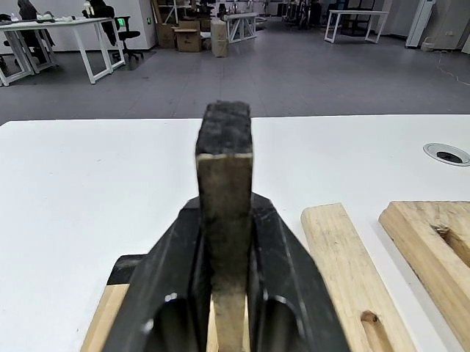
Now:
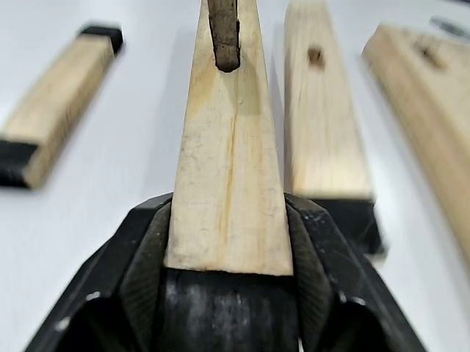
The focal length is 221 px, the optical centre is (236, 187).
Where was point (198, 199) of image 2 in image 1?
out of view
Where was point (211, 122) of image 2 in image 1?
out of view
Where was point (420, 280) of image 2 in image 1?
out of view
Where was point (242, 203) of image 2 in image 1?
out of view
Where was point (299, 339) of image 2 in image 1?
on the gripper
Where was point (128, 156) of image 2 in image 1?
out of view
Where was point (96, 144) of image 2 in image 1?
out of view
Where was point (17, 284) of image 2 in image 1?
out of view
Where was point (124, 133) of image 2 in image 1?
out of view
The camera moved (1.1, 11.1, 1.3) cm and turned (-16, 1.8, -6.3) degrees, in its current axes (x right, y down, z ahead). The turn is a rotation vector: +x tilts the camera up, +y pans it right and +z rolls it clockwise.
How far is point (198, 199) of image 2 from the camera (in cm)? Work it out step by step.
In image 1: out of view, so can't triangulate
Estimated depth: about 8.0 cm
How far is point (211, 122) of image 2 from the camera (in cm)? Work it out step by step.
In image 1: out of view, so can't triangulate
Estimated depth: about 9.7 cm
